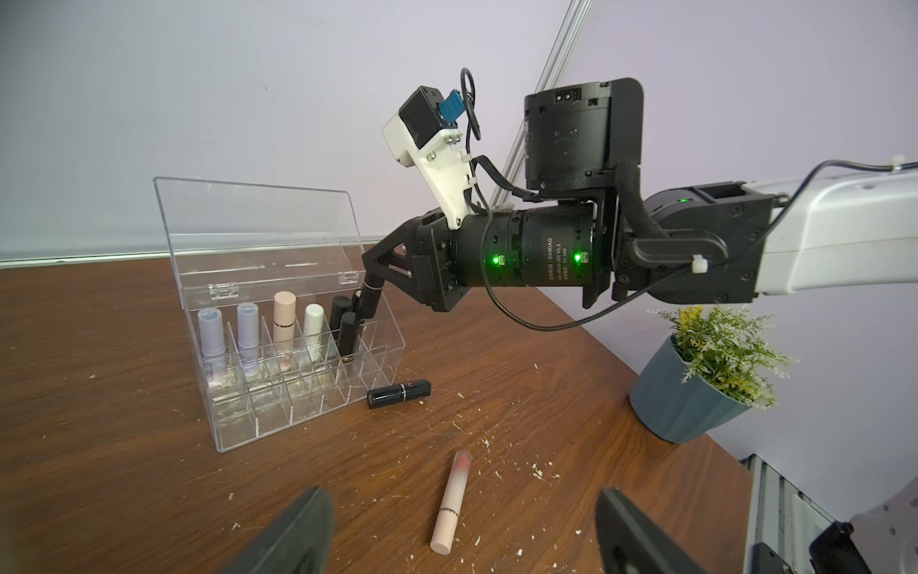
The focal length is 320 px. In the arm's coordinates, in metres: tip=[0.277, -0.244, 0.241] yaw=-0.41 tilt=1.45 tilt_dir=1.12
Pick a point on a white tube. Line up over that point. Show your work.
White tube: pixel (314, 328)
Going straight down, the gripper lands: below the picture
Gap right in the picture: about -0.109 m
Gap up in the picture: about 0.234 m
Picture right, in the arm's axes = (cos(yaw), sin(yaw)) = (cos(-0.41), sin(-0.41)) = (0.917, -0.399)
Picture up, in the arm's axes = (-sin(yaw), cos(yaw)) = (0.399, 0.917)
Move = gap right * picture right + gap up * picture up = -0.109 * (0.917, -0.399) + 0.234 * (0.399, 0.917) = (-0.007, 0.258) m
Goal = tip + move = (0.277, -0.244) + (-0.007, 0.258) = (0.270, 0.014) m
Length of the move = sqrt((-0.007)^2 + 0.258^2) = 0.258 m
Lined up before the move (within 0.02 m)? 0.258 >= 0.02, so no
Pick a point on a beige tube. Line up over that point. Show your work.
Beige tube: pixel (284, 319)
Going straight down, the gripper lands: below the picture
Gap right in the picture: about -0.132 m
Gap up in the picture: about 0.212 m
Picture right, in the arm's axes = (cos(yaw), sin(yaw)) = (cos(-0.41), sin(-0.41)) = (0.917, -0.399)
Picture up, in the arm's axes = (-sin(yaw), cos(yaw)) = (0.399, 0.917)
Move = gap right * picture right + gap up * picture up = -0.132 * (0.917, -0.399) + 0.212 * (0.399, 0.917) = (-0.036, 0.247) m
Goal = tip + move = (0.277, -0.244) + (-0.036, 0.247) = (0.241, 0.003) m
Length of the move = sqrt((-0.036)^2 + 0.247^2) = 0.250 m
Lined up before the move (within 0.02 m)? 0.250 >= 0.02, so no
